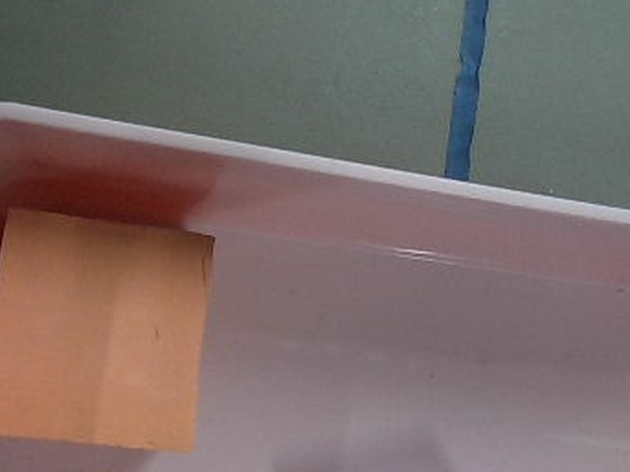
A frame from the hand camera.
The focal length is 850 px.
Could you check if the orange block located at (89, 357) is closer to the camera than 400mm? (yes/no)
Yes
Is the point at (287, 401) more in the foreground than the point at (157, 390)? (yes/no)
No
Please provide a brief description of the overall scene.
An orange, square-faced object lies at the left inside a pale, smooth-walled container, and a reddish tint appears on the wall beside it. Beyond the container's rim is a dull green surface crossed by a narrow blue strip.
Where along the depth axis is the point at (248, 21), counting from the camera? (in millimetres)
Approximately 321mm
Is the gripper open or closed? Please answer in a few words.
No gripper is visible.
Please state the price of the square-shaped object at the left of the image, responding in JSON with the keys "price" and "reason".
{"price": null, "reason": "The price cannot be determined from the photo."}
